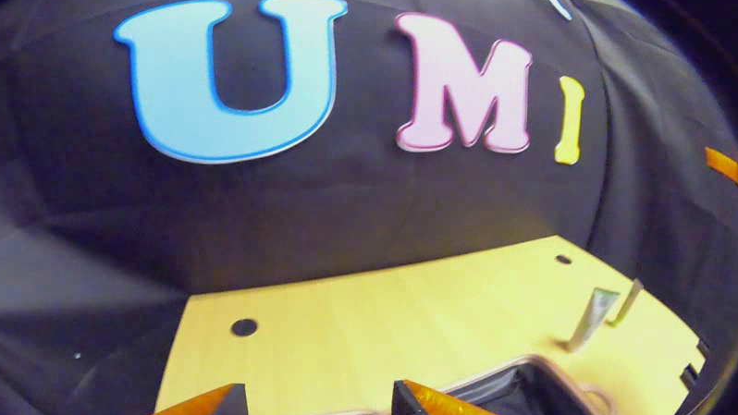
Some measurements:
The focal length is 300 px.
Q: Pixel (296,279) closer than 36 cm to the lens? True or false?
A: false
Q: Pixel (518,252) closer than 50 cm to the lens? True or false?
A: false
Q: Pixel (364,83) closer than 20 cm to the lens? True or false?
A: false
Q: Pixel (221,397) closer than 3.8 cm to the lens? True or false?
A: false
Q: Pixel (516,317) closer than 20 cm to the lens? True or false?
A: false
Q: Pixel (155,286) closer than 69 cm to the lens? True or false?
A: true
